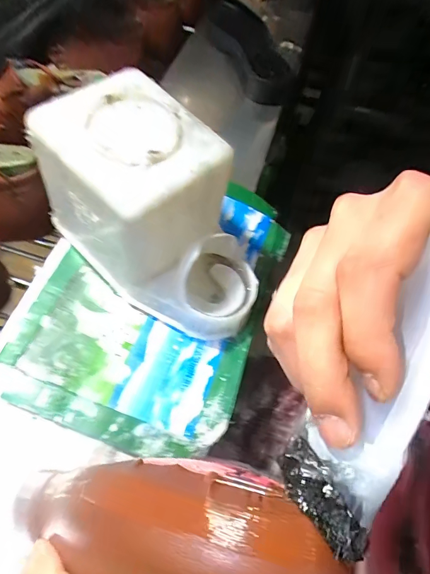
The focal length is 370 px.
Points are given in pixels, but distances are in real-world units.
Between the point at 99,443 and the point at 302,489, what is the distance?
27.2cm

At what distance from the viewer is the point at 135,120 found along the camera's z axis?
352 millimetres

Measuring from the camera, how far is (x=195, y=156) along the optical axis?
33.8 cm

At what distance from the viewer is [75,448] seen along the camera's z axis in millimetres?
367

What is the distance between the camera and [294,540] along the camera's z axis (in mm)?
136

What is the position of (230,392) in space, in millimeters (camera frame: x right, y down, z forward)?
(16, 110, 391)

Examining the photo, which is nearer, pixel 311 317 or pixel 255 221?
pixel 311 317

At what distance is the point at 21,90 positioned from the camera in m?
0.474

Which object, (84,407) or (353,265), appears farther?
(84,407)

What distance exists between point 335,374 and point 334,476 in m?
0.044

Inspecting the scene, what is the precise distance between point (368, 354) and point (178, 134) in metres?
0.283

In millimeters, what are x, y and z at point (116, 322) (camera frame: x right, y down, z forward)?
(-111, 40, 426)

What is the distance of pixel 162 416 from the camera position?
381 millimetres

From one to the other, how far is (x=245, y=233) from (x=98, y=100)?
0.249m

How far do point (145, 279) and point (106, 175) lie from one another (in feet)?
0.379

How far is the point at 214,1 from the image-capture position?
0.860 metres

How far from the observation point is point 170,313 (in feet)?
1.364

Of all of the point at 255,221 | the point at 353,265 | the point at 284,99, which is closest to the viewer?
the point at 353,265

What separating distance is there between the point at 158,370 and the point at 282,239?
0.257 m

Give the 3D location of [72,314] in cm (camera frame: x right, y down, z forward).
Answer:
(-15.9, 3.1, 41.9)

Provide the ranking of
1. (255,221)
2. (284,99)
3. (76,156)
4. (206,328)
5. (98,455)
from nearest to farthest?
1. (76,156)
2. (98,455)
3. (206,328)
4. (255,221)
5. (284,99)

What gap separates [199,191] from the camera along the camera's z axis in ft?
1.104

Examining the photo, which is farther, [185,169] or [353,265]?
[185,169]
